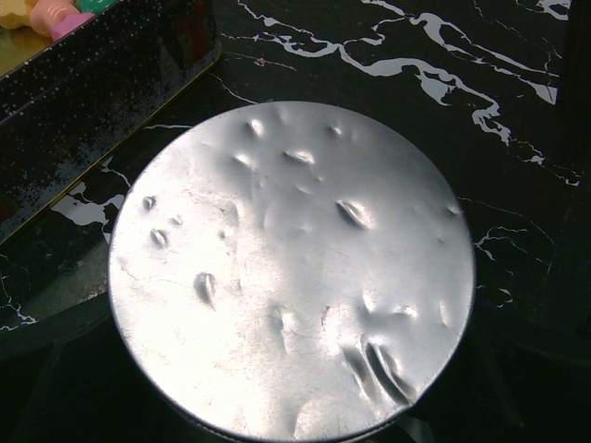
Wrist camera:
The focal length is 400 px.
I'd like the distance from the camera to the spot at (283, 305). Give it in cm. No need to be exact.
approx. 8cm
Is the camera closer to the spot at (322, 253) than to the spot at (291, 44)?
yep
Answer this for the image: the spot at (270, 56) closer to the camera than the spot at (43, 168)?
nope
